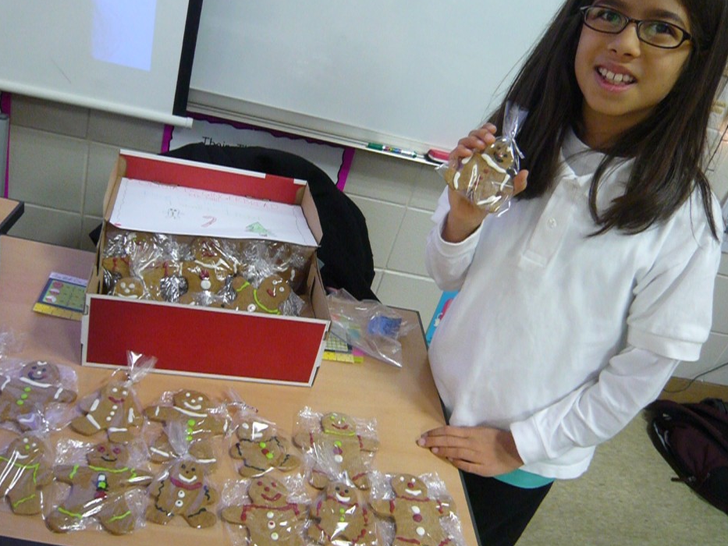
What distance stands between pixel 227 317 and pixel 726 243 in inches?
85.5

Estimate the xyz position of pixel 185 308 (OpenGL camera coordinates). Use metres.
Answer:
(-0.27, -0.05, -0.85)

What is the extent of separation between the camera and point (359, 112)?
5.47 feet

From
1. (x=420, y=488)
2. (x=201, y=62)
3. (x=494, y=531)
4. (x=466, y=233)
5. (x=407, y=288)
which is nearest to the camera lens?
(x=420, y=488)

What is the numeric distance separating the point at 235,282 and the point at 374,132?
84 cm

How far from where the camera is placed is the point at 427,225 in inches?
76.0

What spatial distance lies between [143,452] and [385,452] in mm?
364

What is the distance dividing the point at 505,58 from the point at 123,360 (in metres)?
1.35

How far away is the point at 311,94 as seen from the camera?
163cm

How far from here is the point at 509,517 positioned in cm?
114

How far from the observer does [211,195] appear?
1.15m

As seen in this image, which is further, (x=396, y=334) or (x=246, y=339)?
(x=396, y=334)

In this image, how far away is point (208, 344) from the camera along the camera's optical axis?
0.90 meters

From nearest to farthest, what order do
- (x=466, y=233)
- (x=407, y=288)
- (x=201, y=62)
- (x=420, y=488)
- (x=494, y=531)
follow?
(x=420, y=488) → (x=466, y=233) → (x=494, y=531) → (x=201, y=62) → (x=407, y=288)

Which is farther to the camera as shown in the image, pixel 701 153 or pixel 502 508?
pixel 502 508

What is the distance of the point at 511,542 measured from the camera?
1216mm

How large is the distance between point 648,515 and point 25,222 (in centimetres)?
240

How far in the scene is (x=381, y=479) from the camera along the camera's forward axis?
845 mm

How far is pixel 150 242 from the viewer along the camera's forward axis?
1.00 metres

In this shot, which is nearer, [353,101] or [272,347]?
[272,347]

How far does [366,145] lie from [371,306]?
2.13ft

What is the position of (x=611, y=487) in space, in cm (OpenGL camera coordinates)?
(96, -83, -218)

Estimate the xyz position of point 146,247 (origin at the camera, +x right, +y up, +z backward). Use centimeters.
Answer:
(-39, 5, -100)
